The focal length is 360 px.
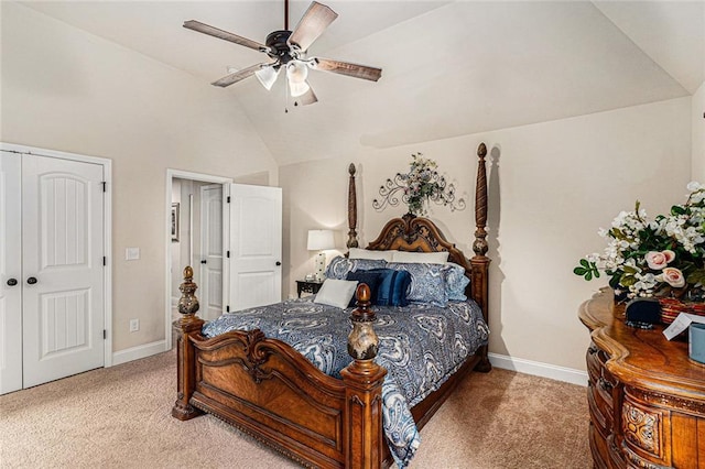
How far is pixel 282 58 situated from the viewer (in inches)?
93.4

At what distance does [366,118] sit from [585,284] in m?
2.86

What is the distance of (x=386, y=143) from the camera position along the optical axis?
14.4 ft

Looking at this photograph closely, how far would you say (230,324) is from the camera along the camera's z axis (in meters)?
2.60

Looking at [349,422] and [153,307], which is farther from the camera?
[153,307]

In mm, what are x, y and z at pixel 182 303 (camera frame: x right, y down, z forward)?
(-1261, 510, 2635)

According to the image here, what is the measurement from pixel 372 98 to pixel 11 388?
4.35 m

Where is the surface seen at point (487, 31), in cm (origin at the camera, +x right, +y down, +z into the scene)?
(107, -161, 282)

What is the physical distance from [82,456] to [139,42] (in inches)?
143

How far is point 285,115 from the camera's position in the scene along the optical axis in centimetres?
469

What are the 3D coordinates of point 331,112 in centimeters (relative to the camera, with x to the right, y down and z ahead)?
(-26, -149, 435)

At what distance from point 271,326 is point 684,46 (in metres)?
3.18

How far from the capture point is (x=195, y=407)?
2.68 meters

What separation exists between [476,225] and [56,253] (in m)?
4.11

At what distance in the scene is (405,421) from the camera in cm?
182

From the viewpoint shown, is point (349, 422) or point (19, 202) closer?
point (349, 422)

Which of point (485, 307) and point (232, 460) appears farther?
point (485, 307)

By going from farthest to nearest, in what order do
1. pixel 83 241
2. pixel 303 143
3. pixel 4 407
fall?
pixel 303 143 > pixel 83 241 > pixel 4 407

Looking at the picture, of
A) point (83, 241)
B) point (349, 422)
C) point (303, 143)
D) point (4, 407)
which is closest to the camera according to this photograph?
point (349, 422)

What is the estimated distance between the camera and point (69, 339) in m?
3.46

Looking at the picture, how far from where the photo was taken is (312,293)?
4.73 metres

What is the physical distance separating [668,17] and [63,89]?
15.5 ft

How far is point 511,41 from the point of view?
2848 mm
